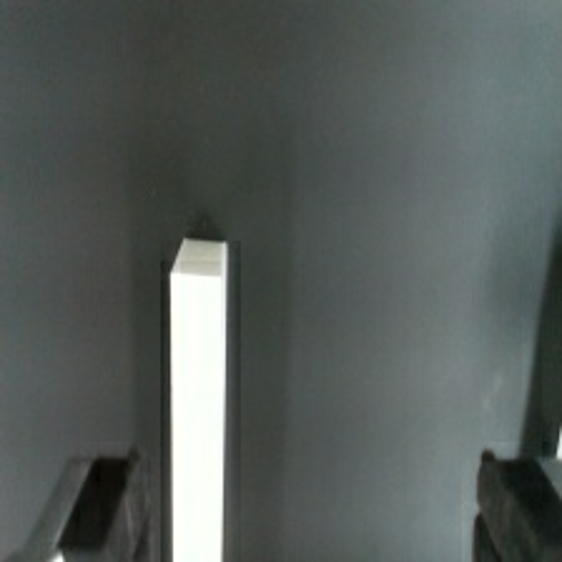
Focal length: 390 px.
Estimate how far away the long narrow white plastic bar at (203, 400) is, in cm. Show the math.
Real size ~ 2.2 cm
Edges: (171, 400), (224, 400)
Size in pixels = 224 - 171 = 53 px
Distance from the camera = focal length * real size / size in pixels = 390 * 2.2 / 53 = 16.2 cm
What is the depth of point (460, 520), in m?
0.229
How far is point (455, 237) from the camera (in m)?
0.199
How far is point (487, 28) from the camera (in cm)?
18.2
